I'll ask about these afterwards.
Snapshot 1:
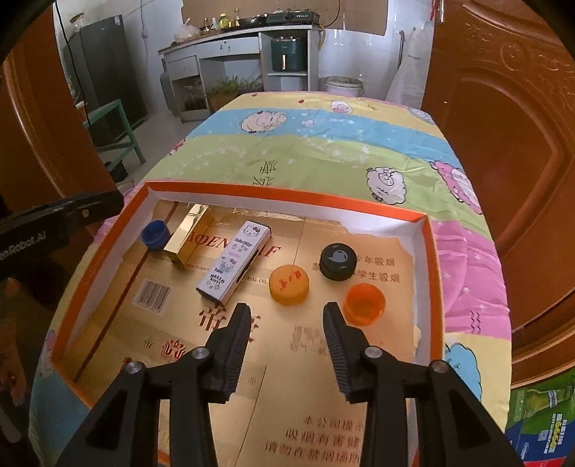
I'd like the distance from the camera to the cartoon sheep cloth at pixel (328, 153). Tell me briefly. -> Roughly 293 mm from the viewpoint.
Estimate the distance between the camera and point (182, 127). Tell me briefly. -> About 1703 mm from the camera.
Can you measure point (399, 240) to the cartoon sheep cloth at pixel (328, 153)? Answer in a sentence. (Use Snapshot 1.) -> The distance is about 159 mm.
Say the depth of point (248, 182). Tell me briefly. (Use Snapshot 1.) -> About 261 mm from the camera.
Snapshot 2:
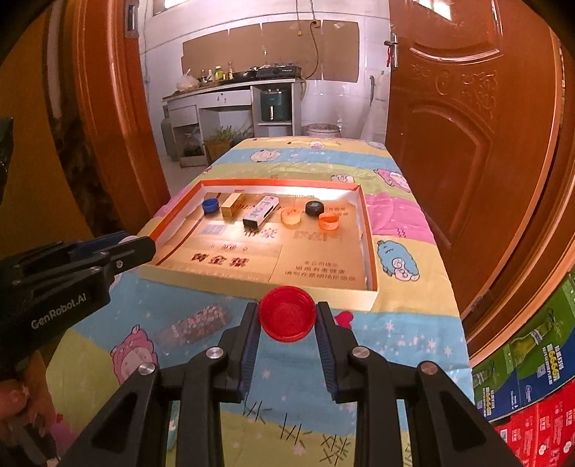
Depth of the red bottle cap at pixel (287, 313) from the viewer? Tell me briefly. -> Roughly 111 mm.
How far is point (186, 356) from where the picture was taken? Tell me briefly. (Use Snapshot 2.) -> Somewhere near 185 mm.
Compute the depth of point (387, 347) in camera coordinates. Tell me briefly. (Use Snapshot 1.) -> About 136 mm from the camera.
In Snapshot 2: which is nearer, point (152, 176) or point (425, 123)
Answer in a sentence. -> Point (152, 176) is closer to the camera.
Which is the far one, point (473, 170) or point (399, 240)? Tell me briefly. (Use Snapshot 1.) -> Farther: point (473, 170)
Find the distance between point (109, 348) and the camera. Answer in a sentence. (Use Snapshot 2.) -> Its depth is about 179 mm.
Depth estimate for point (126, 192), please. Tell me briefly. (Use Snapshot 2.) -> Around 338 mm.
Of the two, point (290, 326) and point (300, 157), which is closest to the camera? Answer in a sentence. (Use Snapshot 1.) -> That would be point (290, 326).
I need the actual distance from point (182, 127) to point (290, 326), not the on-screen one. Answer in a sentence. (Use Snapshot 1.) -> It's about 2065 mm.
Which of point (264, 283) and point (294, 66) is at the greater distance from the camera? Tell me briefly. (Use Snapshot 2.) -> point (294, 66)
